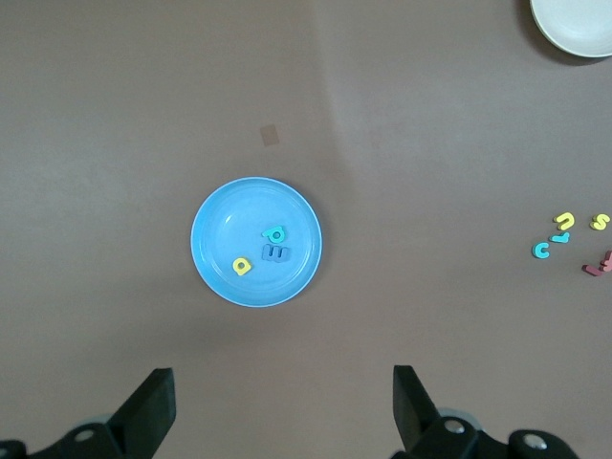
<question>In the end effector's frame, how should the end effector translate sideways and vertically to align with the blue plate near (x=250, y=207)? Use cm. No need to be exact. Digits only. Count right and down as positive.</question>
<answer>-8, -7</answer>
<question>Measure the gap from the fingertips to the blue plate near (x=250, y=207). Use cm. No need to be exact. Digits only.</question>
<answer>43</answer>
